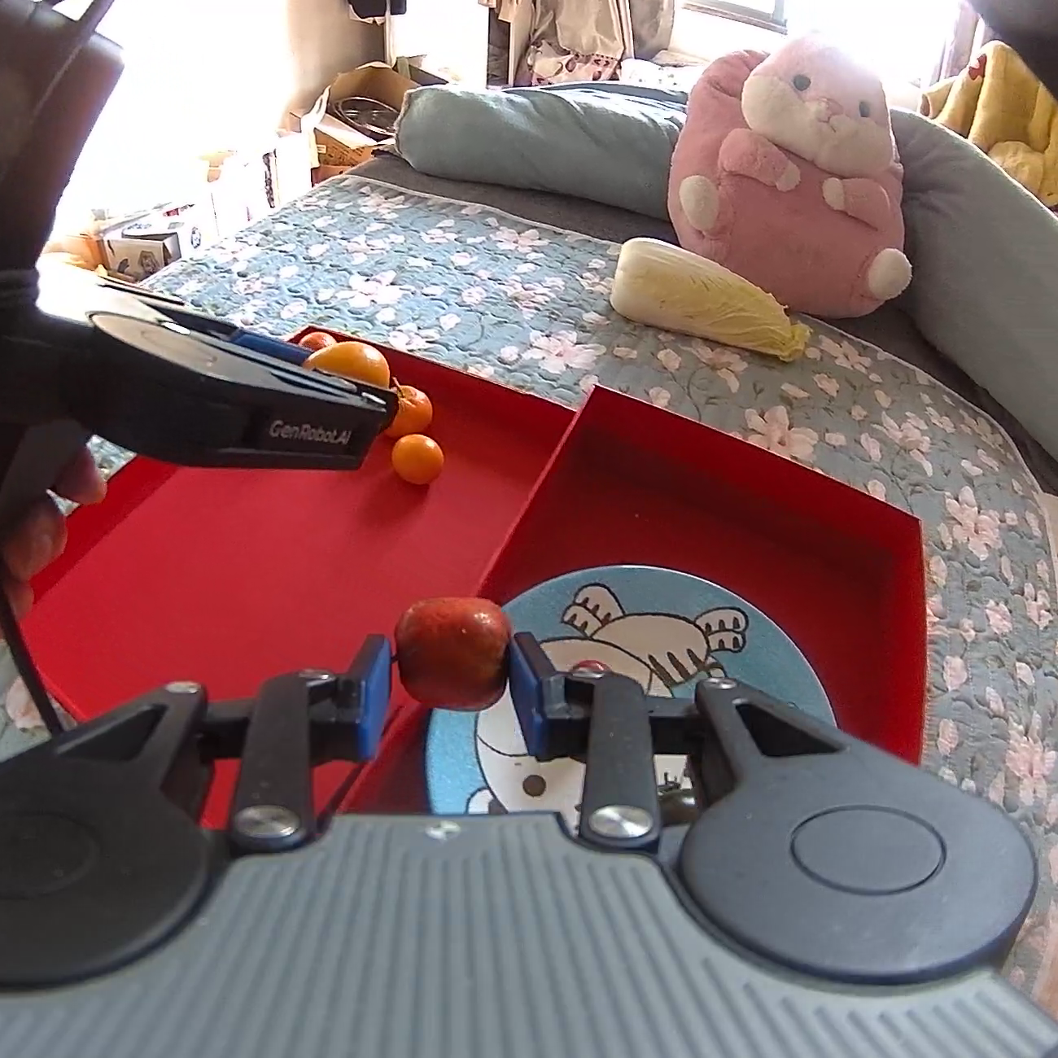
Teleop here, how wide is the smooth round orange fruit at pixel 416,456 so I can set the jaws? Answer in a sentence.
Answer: The smooth round orange fruit at pixel 416,456 measures 3.3 cm across.
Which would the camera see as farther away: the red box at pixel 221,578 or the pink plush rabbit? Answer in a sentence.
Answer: Between the red box at pixel 221,578 and the pink plush rabbit, the more distant from the lens is the pink plush rabbit.
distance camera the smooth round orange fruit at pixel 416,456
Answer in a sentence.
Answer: Seen from the camera, the smooth round orange fruit at pixel 416,456 lies at a depth of 38.2 cm.
